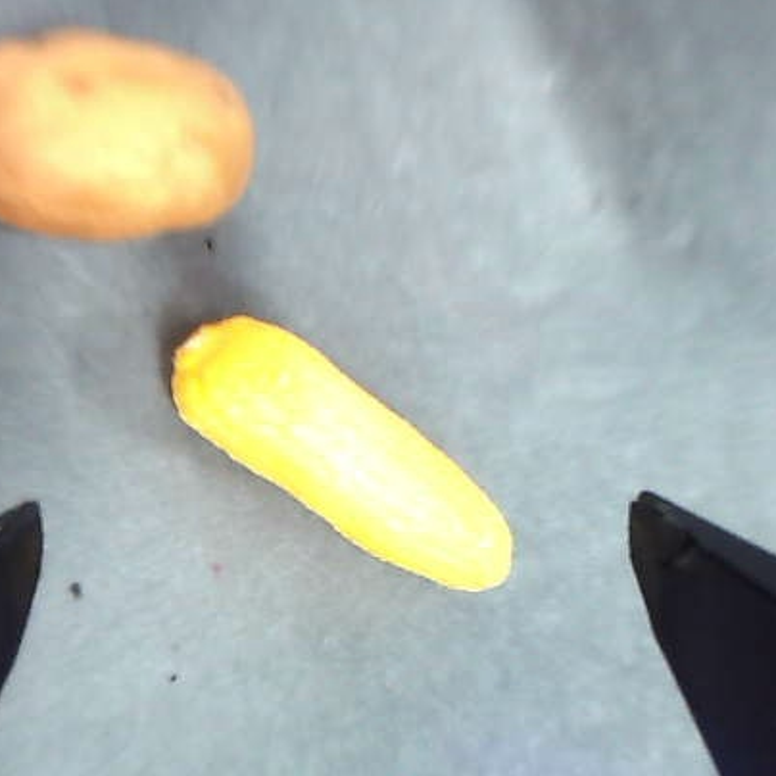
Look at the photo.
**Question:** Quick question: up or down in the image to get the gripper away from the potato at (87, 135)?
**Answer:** Down.

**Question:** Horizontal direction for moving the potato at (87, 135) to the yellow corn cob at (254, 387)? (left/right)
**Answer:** Right.

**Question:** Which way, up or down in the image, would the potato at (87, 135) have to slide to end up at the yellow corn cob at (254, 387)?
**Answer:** Down.

